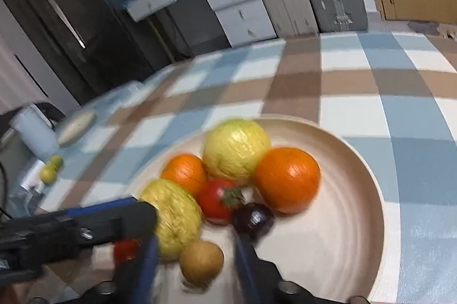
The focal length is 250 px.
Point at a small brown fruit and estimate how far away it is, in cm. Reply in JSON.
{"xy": [201, 262], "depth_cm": 13.5}
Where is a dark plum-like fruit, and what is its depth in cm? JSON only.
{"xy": [253, 220], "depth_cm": 14.3}
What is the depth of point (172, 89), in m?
0.431
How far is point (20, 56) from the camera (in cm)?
232.1
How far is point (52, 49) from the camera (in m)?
2.303
